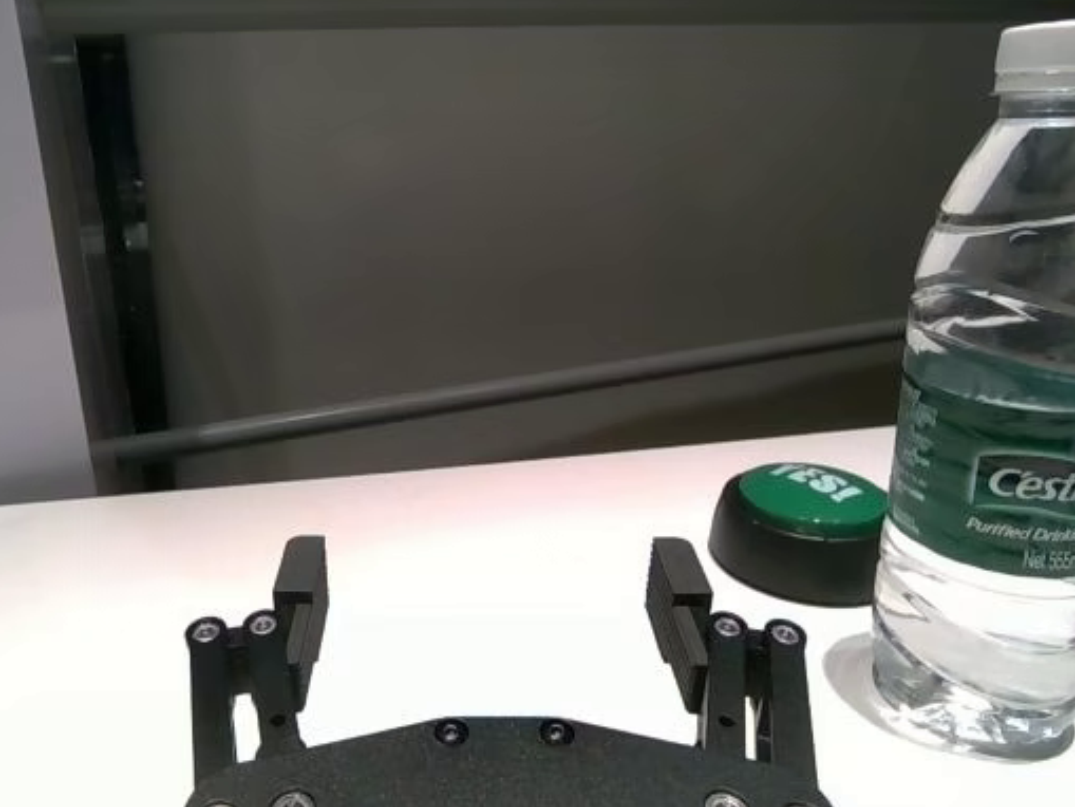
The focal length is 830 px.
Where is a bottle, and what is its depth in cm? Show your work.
Pixel: (997, 543)
Edges: (974, 750), (1063, 23)
Span in the image = √((1063 − 974)² + (750 − 23)²) = 732 px
Actual span ≈ 22.5 cm
Depth = focal length × actual span / span in the image = 830 × 22.5 / 732 = 25.5 cm
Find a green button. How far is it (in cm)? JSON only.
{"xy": [820, 501], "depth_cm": 36.9}
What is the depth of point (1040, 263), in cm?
23.1
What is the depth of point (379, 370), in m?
0.974
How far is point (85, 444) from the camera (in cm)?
55.0
